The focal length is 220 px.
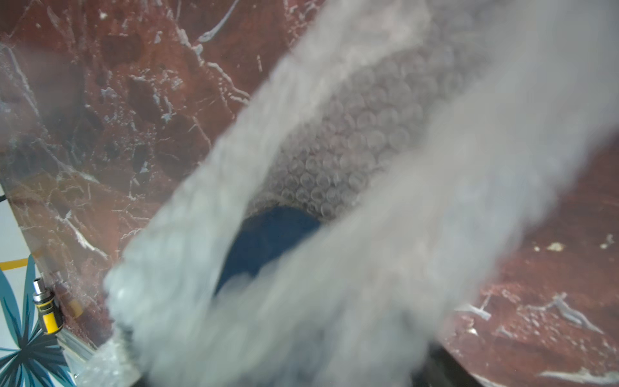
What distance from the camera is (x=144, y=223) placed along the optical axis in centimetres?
22.4

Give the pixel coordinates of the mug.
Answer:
(268,244)

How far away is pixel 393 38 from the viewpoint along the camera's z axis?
100mm

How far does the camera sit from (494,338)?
0.120m

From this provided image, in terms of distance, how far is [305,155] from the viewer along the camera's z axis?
0.436 feet

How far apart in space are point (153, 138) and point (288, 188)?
0.128 meters

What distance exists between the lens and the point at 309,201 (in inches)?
5.55

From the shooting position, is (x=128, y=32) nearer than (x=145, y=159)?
Yes

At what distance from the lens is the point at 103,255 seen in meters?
0.283

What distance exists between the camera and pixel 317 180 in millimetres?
135

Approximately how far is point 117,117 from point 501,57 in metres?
0.268

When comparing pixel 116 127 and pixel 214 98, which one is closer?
pixel 214 98

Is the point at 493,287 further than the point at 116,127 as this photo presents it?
No

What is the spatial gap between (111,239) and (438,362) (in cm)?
33.7

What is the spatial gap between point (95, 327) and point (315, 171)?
1.639ft

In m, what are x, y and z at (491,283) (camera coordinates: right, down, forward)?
(0.097, 0.045, 0.113)

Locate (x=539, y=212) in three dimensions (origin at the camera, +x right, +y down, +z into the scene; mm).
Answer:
(105, 9, 97)

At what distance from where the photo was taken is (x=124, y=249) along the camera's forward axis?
25.7 centimetres
